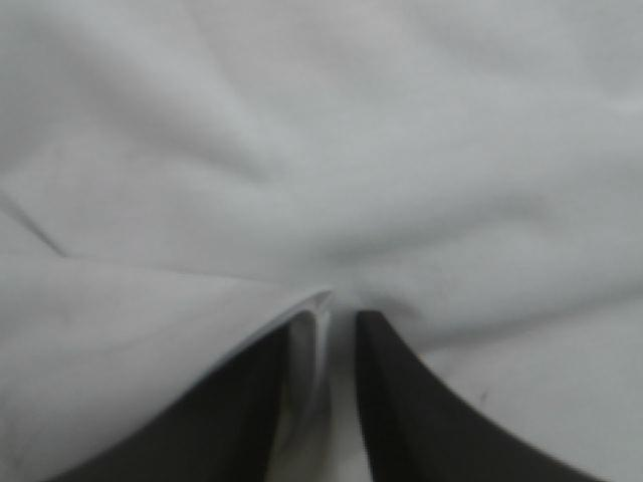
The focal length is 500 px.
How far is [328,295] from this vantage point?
0.397ft

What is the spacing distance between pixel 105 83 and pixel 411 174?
0.220ft

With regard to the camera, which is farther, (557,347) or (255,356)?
(557,347)

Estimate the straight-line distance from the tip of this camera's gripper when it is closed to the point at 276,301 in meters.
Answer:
0.016

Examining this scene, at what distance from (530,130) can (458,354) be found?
59 mm

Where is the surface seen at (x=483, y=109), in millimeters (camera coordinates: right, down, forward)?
(36, -23, 109)

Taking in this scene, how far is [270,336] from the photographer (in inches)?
4.02

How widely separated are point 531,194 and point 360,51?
52 millimetres

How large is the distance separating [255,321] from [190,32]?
6.3cm

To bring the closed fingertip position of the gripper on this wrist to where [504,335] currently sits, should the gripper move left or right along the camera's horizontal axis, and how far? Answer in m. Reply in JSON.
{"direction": "right", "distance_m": 0.047}

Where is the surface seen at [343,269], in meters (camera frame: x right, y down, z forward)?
(0.006, 0.013, 0.120)

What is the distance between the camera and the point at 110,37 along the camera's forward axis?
0.095m

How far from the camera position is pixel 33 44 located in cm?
9.5

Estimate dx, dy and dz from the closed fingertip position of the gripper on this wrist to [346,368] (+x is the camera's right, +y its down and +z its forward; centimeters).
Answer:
(0.6, 0.8, 0.9)

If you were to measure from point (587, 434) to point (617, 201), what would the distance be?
0.071 metres

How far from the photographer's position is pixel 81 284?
0.371 feet

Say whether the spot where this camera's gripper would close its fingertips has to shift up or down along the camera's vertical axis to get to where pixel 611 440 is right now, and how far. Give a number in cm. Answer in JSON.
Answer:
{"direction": "down", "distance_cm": 3.4}

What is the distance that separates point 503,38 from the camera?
105mm

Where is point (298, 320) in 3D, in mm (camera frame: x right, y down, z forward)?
(-5, 26, 122)

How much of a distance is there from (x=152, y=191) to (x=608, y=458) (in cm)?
15.0

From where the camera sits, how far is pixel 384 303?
123mm

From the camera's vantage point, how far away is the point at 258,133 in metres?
0.107

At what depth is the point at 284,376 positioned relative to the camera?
12.8 centimetres
